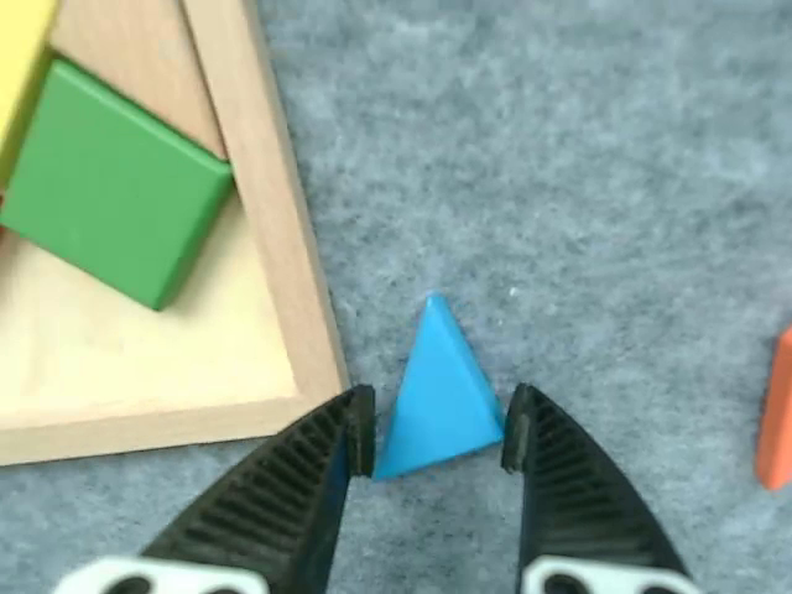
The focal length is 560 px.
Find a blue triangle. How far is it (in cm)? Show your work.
Pixel: (439, 396)
Edge pixels: (402, 384), (501, 415)
Size in pixels = sqrt((501 - 402)**2 + (415 - 384)**2) = 104 px
True size ~ 2.2 cm
Distance = focal length * true size / size in pixels = 560 * 2.2 / 104 = 11.8 cm
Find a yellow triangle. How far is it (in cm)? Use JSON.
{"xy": [15, 56], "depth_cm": 9.7}
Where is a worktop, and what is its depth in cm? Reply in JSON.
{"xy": [557, 149], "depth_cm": 10.7}
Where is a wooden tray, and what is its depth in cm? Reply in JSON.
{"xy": [279, 248], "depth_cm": 10.9}
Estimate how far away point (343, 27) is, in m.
0.10
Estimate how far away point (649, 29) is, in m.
0.10
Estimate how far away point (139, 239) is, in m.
0.11
